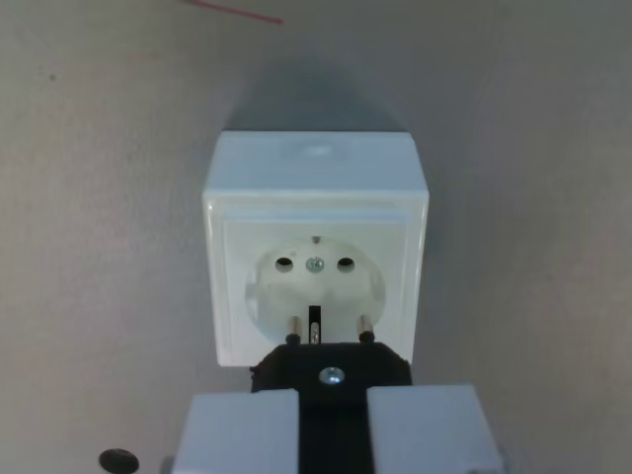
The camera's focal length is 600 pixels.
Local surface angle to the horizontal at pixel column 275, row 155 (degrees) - 86 degrees
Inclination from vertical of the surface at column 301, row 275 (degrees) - 83 degrees
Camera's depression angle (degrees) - 62 degrees
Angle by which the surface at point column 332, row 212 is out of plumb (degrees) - 60 degrees
